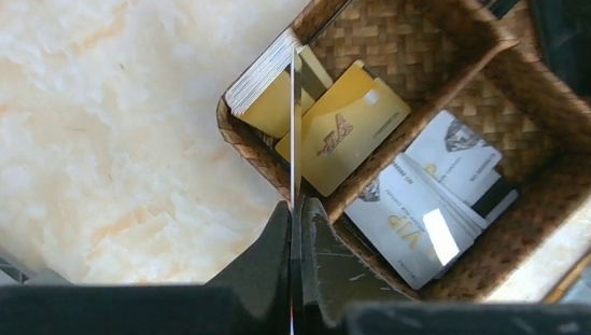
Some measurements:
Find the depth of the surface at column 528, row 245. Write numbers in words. Twenty-seven centimetres.
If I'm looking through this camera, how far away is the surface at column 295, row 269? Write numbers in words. Ten centimetres.
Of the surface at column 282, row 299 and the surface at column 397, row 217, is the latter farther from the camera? Yes.
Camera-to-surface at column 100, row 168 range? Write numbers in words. Thirty-six centimetres.
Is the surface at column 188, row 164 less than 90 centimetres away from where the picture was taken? Yes.
